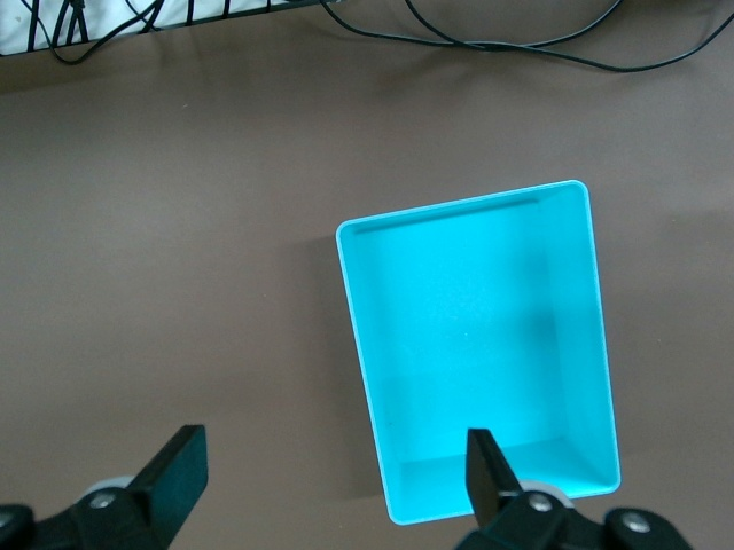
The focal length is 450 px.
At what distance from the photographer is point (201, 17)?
1.632 feet

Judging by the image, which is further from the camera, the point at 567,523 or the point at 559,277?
the point at 559,277

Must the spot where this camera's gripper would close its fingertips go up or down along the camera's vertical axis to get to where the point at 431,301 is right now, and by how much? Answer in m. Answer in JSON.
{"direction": "up", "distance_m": 0.030}

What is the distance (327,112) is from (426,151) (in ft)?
0.398

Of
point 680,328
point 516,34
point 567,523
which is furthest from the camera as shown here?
point 680,328

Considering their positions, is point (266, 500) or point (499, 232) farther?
point (266, 500)

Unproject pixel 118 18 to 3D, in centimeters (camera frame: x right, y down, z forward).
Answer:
(-28.6, -29.4, 50.0)

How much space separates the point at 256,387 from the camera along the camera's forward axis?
546 millimetres

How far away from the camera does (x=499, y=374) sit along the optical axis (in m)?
0.536

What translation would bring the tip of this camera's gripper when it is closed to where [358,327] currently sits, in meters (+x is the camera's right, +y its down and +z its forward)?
(0.000, -0.010, 0.275)

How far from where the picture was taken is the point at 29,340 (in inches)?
21.47

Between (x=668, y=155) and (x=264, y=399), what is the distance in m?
0.557

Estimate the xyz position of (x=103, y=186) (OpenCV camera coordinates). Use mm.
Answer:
(-315, -108, 522)

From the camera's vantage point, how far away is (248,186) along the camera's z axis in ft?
1.700

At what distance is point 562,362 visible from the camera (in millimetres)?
523

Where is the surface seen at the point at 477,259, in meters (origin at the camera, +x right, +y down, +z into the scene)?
(0.127, -0.020, 0.521)

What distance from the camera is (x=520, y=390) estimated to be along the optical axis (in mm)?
537

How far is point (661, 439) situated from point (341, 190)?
49.6cm

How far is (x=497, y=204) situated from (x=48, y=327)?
0.562 meters

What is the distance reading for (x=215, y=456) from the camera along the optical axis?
558mm

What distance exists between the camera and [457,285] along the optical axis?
0.525 m

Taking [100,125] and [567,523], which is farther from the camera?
[100,125]

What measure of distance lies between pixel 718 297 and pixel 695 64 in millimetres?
268

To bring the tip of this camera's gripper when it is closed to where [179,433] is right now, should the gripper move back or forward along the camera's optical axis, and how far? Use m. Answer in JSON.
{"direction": "back", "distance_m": 0.023}

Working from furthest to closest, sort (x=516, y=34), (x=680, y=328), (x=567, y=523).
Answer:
(x=680, y=328)
(x=516, y=34)
(x=567, y=523)

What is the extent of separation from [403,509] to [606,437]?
22.2cm

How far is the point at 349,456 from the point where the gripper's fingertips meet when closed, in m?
0.423
